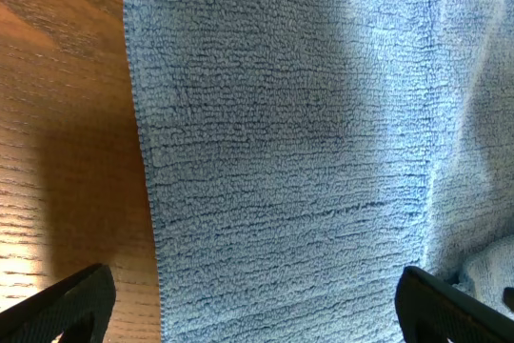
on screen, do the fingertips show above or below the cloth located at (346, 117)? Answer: below
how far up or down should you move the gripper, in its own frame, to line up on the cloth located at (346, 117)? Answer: up by 2.9 centimetres
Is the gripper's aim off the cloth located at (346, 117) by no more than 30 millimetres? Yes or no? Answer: no
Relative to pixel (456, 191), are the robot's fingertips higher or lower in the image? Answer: lower
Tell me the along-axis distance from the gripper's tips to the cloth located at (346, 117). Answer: 7.8 centimetres
